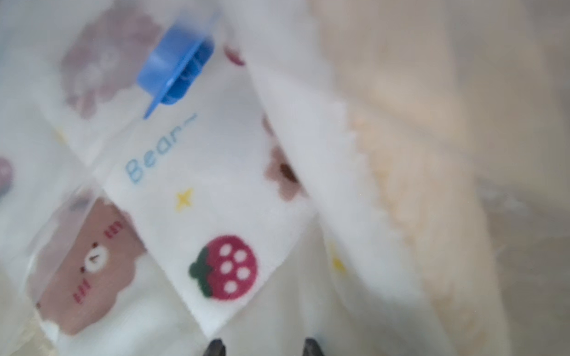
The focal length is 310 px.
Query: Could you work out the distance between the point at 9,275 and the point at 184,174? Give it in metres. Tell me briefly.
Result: distance from the point at 9,275 to the point at 184,174 is roughly 0.149 m
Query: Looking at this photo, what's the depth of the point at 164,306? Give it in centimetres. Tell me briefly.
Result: Relative to the camera, the point at 164,306 sits at a depth of 14.3 cm.
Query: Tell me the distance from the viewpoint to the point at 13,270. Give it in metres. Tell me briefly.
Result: Along the camera's viewing axis, the point at 13,270 is 0.189 m out.
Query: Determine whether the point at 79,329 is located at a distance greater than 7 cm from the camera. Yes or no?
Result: Yes.
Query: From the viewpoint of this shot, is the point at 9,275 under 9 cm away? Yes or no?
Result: No.
